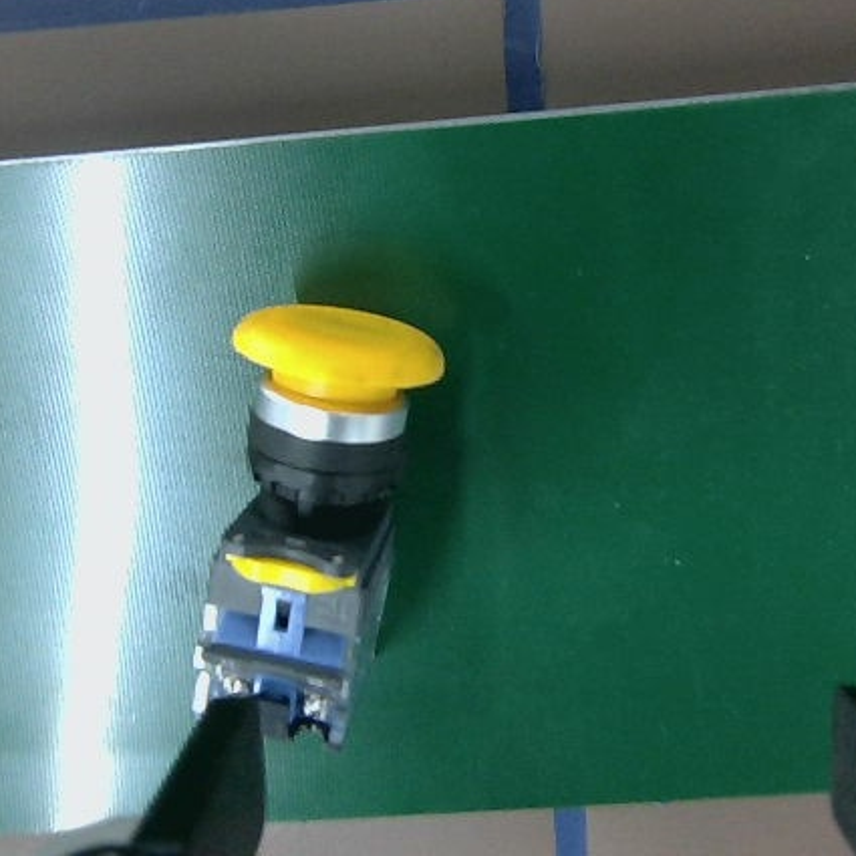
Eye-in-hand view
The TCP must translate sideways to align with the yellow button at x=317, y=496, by 4.0 cm left.
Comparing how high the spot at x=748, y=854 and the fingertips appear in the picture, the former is lower.
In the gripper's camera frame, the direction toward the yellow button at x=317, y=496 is up.
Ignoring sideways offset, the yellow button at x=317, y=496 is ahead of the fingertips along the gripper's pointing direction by 1.3 cm.
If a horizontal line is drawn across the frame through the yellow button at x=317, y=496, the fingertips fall below it.
